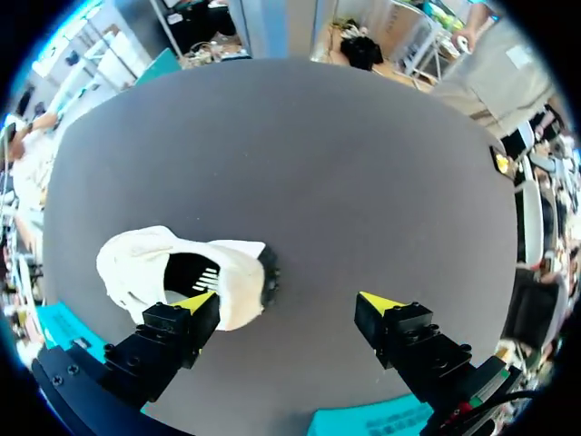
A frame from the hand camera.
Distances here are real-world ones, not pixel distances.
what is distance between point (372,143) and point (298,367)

355 millimeters

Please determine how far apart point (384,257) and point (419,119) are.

276 millimeters

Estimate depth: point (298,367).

224 millimeters

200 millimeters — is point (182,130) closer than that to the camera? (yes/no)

No

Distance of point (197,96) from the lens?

270 millimeters

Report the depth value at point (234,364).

224 millimeters

